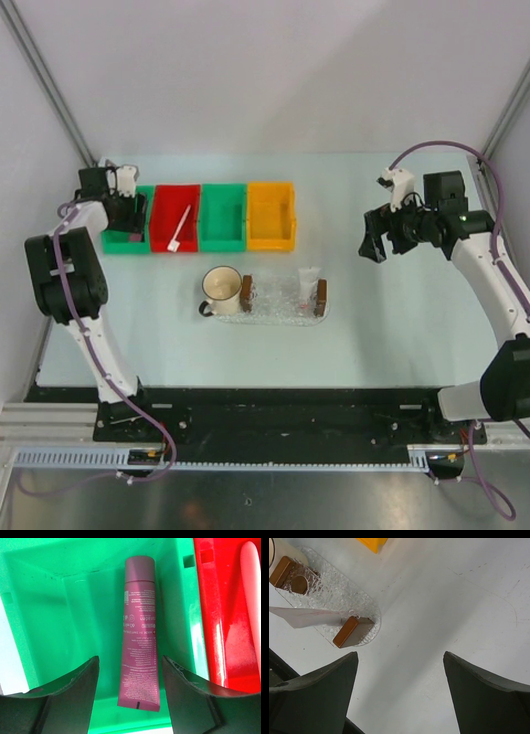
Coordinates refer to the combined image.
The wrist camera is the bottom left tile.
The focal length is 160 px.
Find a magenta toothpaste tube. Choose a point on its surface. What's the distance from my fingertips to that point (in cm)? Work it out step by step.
Where the fingertips would meet: pixel (129, 656), depth: about 14.9 cm
Magenta toothpaste tube: pixel (139, 632), depth: about 14.2 cm
Ahead = object depth - fingertip depth = 14.2 - 14.9 = -0.7 cm
Right of the fingertips: about 0.9 cm
Down from the fingertips: about -2.2 cm
Distance = sqrt(ahead^2 + right^2 + down^2) = sqrt((-0.7)^2 + 0.9^2 + (-2.2)^2) = 2.5 cm
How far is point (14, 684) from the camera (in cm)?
19.4
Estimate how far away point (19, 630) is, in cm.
10.9
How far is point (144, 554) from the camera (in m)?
0.14
